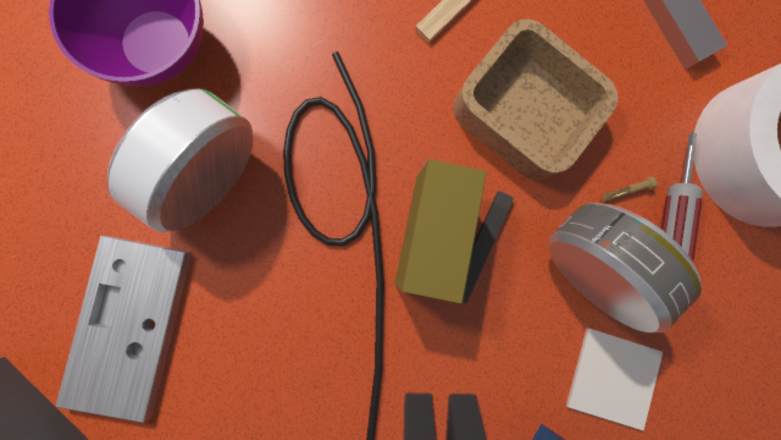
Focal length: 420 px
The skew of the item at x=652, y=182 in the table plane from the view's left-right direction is 17°.
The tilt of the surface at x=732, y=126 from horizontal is 90°.
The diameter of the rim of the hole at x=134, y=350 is 1cm.
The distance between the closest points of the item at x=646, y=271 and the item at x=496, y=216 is 3cm.
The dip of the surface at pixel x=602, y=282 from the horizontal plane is 90°.
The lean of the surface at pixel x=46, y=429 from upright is 0°.
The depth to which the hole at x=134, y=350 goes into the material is 1cm.
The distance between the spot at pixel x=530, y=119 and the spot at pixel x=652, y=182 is 10cm.
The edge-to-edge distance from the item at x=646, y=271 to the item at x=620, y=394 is 2cm.
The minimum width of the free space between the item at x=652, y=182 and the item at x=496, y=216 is 7cm.
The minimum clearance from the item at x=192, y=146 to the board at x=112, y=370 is 2cm.
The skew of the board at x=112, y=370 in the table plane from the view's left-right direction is 79°.
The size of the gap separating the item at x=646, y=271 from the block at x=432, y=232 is 6cm.
